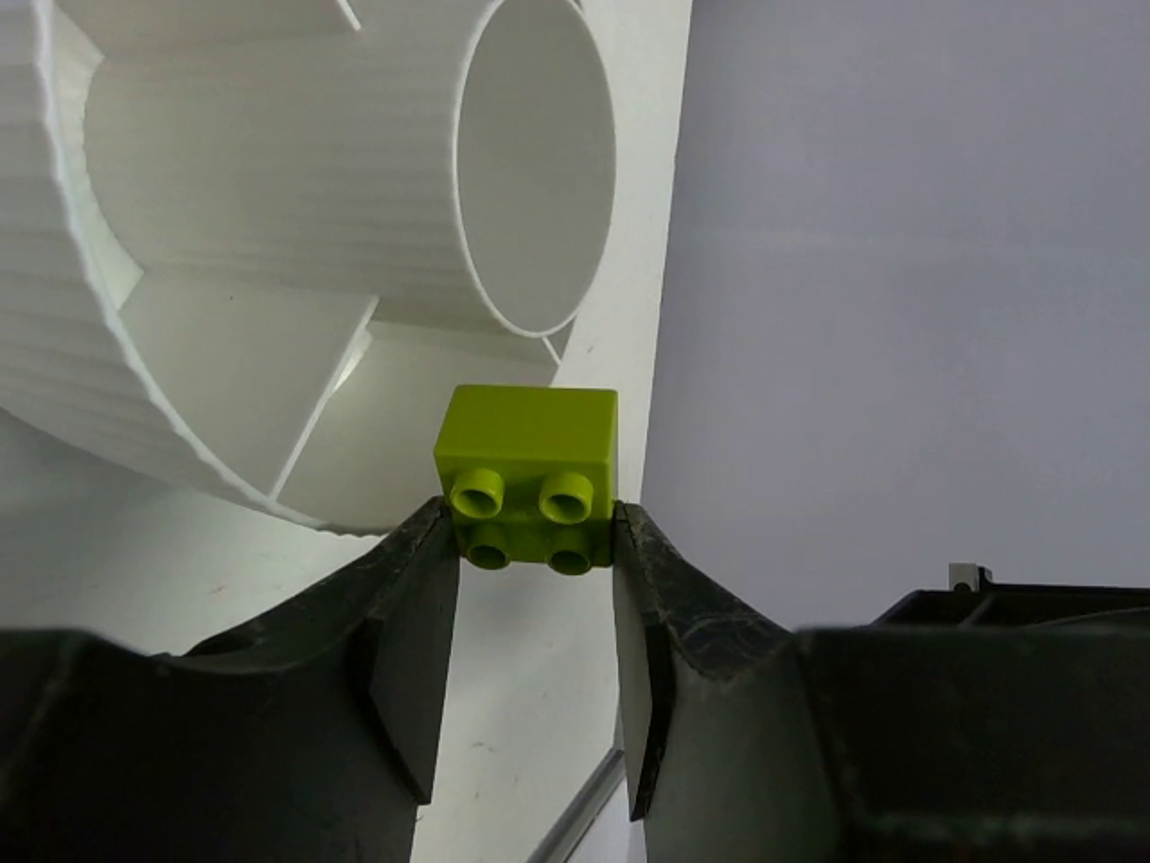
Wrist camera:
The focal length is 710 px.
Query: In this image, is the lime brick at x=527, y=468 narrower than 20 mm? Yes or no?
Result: No
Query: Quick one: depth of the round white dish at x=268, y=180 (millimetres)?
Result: Depth: 124 mm.
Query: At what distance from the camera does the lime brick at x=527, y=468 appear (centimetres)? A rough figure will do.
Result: The depth is 12 cm.
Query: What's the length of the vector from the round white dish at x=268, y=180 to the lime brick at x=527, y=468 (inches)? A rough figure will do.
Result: It comes to 3 in.
